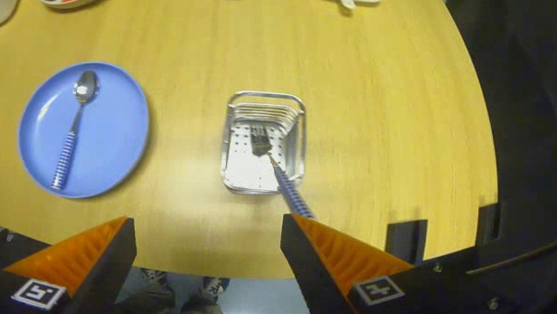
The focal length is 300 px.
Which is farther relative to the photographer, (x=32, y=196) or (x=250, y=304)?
(x=250, y=304)

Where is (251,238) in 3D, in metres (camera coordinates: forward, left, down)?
(0.338, 0.027, 0.111)

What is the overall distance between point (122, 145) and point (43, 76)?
0.696ft

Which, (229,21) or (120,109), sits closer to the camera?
(120,109)

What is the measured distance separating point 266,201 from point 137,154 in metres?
0.163

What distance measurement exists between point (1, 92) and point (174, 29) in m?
0.332

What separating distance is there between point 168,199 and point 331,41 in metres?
0.352

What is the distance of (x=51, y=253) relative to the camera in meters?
0.087

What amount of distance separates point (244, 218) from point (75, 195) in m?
0.208

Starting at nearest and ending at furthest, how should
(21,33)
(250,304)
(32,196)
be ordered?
(32,196) < (21,33) < (250,304)

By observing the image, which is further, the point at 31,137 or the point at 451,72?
the point at 451,72

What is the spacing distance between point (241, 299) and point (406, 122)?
976 millimetres

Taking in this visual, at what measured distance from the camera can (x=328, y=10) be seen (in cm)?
44.4

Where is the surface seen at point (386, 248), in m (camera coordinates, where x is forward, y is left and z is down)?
(0.353, -0.144, 0.139)

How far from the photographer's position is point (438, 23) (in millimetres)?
481

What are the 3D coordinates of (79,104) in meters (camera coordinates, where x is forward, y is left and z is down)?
(0.338, 0.275, -0.076)

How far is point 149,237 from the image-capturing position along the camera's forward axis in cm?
32.1

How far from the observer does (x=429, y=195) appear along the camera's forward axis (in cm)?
37.8

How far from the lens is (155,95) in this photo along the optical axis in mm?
364

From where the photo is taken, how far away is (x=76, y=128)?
0.327m

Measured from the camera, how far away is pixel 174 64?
0.380 meters

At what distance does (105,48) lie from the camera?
0.372m

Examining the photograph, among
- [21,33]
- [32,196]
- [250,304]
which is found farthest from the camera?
[250,304]
